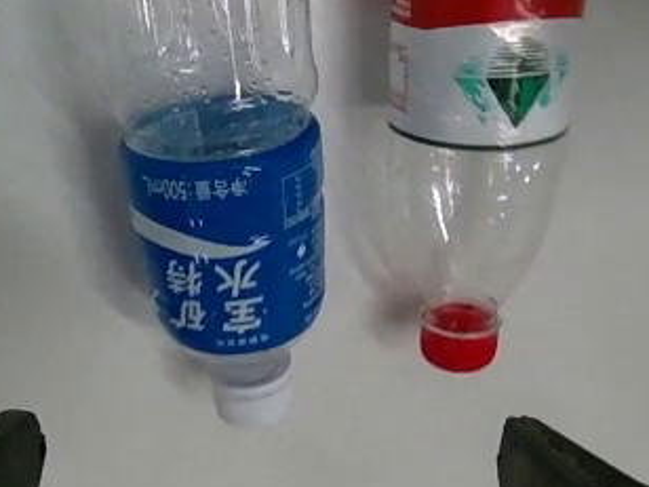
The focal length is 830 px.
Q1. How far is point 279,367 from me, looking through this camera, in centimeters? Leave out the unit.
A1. 30.4

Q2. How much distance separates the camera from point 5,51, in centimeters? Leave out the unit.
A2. 26.6

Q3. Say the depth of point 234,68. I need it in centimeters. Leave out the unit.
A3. 26.7

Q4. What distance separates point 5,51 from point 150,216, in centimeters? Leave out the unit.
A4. 7.2

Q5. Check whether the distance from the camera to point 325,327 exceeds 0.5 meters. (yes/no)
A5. no

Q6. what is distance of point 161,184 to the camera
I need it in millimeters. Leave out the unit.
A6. 247

